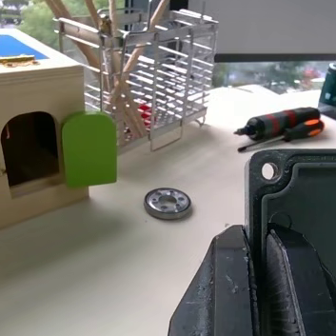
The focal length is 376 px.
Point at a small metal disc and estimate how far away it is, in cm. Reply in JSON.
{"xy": [167, 204], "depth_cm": 38.5}
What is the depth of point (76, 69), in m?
0.310
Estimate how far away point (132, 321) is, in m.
0.275
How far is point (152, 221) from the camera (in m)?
0.371
